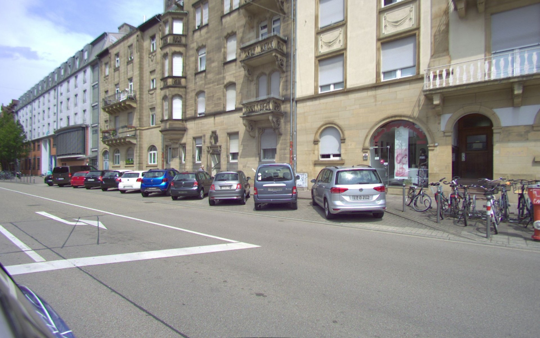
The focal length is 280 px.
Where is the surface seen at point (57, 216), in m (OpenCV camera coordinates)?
(-6.87, 1.56, 9.25)

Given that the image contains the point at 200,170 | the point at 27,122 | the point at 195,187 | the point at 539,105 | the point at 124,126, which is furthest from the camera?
the point at 27,122

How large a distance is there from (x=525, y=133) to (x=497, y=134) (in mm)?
817

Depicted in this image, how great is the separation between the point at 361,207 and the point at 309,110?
9.42 m

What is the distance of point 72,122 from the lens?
4329cm

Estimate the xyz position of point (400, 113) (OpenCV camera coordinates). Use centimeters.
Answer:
(637, -250, 1321)

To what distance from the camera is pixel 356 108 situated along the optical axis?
47.9 ft

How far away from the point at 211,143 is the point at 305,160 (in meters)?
8.80

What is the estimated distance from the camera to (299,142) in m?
16.8

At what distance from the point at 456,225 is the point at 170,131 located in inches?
848

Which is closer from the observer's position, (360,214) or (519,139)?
(360,214)

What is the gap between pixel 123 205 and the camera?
13.1 meters

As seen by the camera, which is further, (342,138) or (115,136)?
(115,136)

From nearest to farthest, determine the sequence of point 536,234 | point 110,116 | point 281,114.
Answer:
point 536,234 < point 281,114 < point 110,116

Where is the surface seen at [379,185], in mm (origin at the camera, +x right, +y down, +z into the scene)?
(3362, 500, 8280)

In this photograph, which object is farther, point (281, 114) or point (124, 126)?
point (124, 126)

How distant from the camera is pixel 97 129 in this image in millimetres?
38044

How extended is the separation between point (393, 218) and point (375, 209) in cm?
121

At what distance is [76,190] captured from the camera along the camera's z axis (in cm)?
2353

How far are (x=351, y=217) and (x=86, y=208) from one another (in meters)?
10.8

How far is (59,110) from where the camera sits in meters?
48.0

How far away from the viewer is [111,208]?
1220cm

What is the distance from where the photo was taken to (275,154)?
62.2 feet
